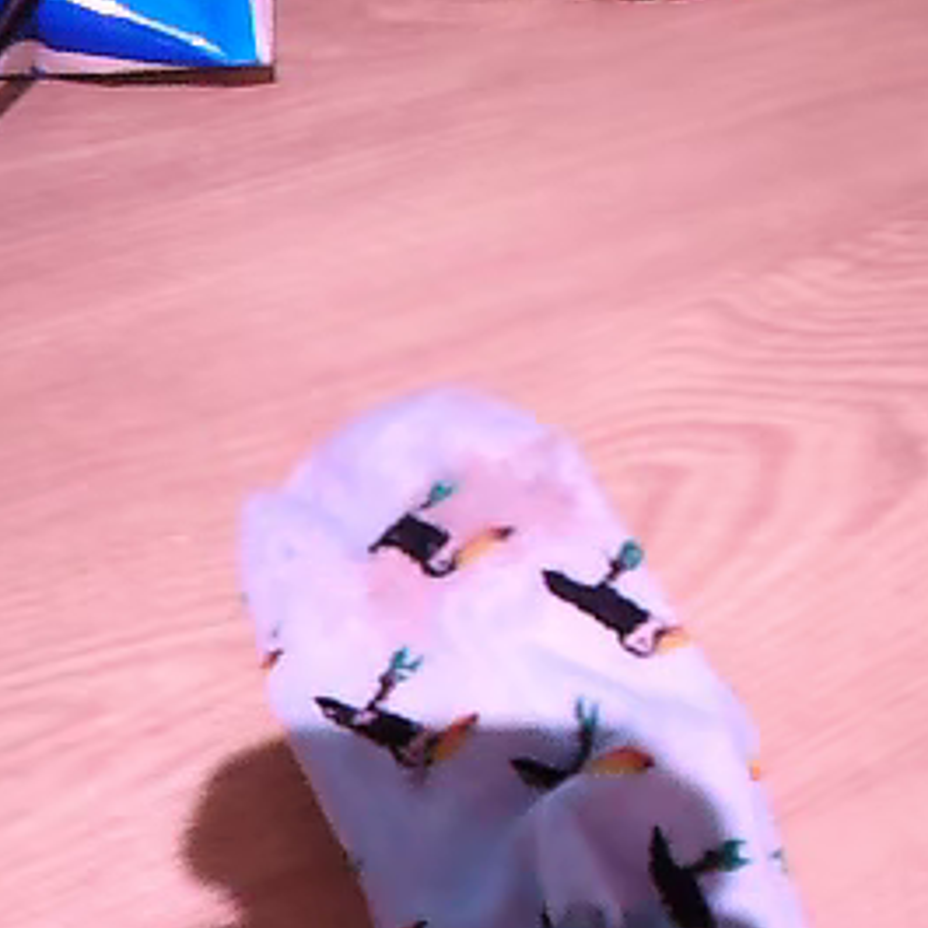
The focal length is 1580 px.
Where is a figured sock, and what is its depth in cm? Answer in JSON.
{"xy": [516, 740], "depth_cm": 28.2}
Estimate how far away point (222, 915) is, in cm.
30.3
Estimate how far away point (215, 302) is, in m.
0.361
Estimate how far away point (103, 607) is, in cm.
33.0
